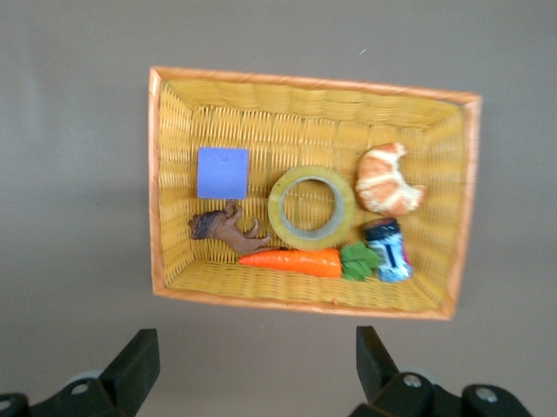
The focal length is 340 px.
Question: Any idea how far point 16,143 is from the small can at 391,253 (centimeters)?
Answer: approximately 53.9 cm

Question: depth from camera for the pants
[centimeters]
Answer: not in frame

Question: Camera-to-point 163,91 range (centimeters)?
Answer: approximately 39.8 cm

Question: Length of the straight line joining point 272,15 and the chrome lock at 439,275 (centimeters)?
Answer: not visible

